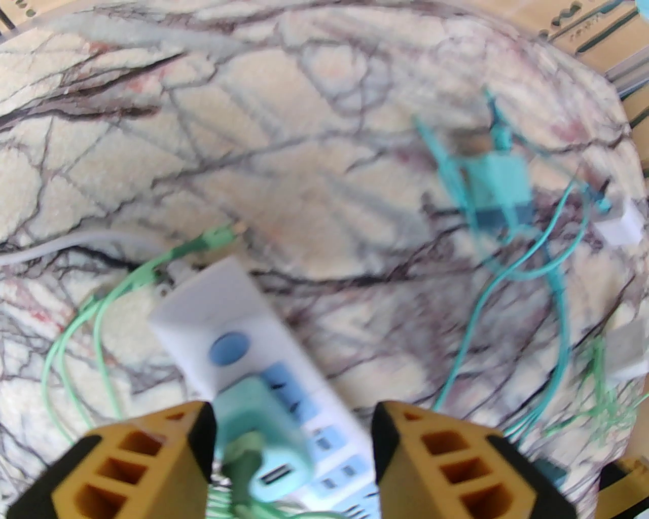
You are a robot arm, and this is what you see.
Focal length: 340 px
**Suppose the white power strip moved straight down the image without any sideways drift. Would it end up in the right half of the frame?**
no

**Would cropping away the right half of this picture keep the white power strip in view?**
yes

